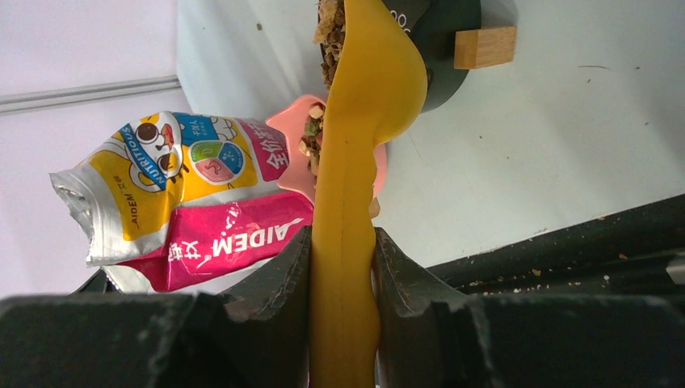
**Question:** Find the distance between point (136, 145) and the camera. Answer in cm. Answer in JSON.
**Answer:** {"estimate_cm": 39.7}

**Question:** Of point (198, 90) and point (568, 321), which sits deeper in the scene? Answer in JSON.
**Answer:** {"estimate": "point (198, 90)"}

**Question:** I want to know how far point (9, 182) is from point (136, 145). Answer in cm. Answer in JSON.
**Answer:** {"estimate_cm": 61.8}

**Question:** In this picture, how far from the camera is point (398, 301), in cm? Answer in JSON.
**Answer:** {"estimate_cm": 7.5}

